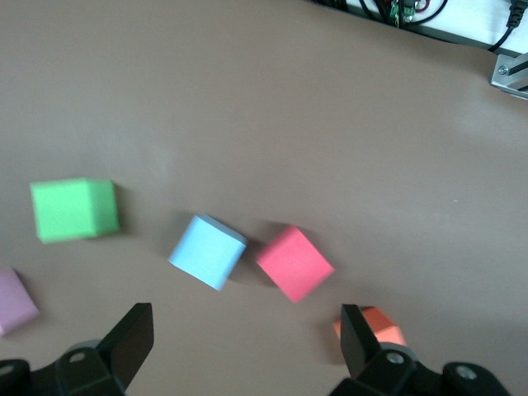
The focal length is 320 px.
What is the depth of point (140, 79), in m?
0.403
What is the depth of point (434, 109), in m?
0.421
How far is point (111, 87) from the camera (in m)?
0.402
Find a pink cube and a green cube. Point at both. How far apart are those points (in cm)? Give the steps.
Pink cube: pixel (290, 260), depth ≈ 35.8 cm
Green cube: pixel (74, 208), depth ≈ 34.5 cm
Offset across the image ≈ 24.3 cm
Depth offset = 35.8 − 34.5 = 1.3 cm
Distance = √(offset across the image² + depth offset²) = √(24.3² + 1.3²) = 24.3 cm
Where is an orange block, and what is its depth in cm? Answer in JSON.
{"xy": [385, 330], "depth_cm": 36.5}
